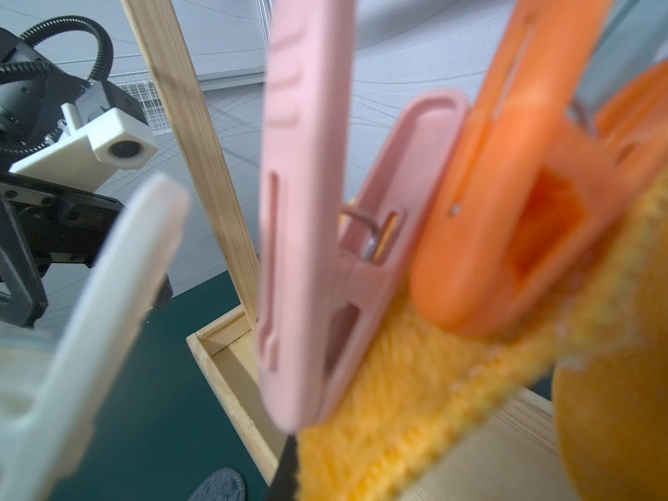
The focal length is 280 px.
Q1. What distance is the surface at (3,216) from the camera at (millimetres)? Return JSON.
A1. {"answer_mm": 139}

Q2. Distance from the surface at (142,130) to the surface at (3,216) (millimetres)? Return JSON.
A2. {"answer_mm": 89}

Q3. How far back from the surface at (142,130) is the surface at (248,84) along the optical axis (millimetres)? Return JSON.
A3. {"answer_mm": 461}

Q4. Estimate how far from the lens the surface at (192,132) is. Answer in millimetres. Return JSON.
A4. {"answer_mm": 319}

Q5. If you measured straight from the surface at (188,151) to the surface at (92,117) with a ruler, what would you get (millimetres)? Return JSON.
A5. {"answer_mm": 140}

